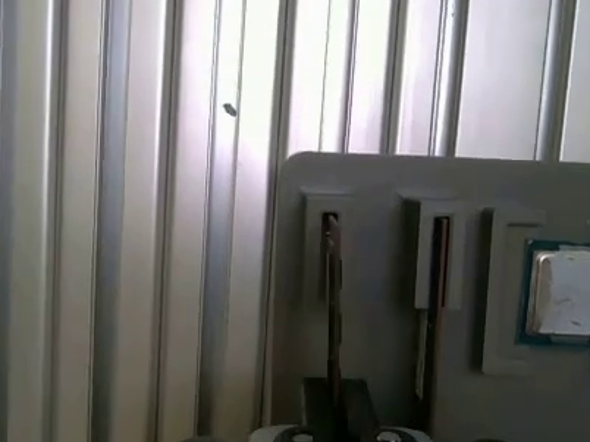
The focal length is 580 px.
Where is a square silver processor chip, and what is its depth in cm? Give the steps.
Location: (574, 303)
Edge pixels: (570, 337), (579, 247)
Span in pixels = √((579 − 570)² + (337 − 247)²) = 90 px
Real span ≈ 3.1 cm
Depth = focal length × real span / span in pixels = 580 × 3.1 / 90 = 20.0 cm
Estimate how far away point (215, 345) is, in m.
0.214
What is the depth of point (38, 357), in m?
0.212
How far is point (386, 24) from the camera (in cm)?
20.4
